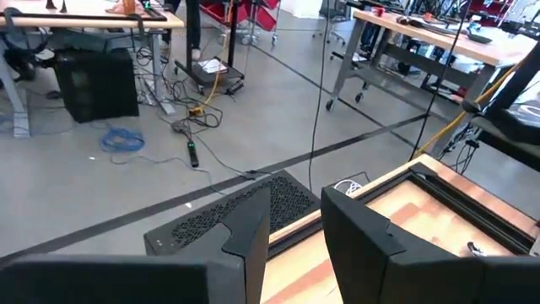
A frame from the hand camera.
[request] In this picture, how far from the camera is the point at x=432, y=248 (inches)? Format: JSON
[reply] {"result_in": 2.4}
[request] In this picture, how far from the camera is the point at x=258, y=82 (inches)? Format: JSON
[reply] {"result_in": 131.5}
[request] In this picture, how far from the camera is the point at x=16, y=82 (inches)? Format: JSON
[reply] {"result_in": 94.0}
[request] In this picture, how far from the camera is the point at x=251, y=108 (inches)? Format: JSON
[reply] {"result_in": 110.4}
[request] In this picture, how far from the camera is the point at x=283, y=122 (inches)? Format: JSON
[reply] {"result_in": 106.7}
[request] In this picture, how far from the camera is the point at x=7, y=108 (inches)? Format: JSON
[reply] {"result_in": 82.8}
